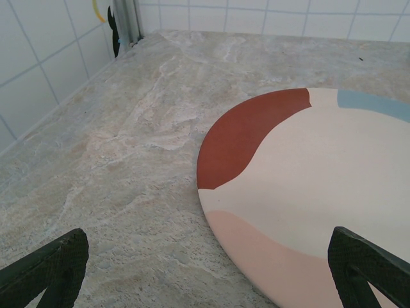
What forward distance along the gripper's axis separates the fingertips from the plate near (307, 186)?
~87 millimetres
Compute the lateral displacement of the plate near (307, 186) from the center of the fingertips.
76 millimetres right
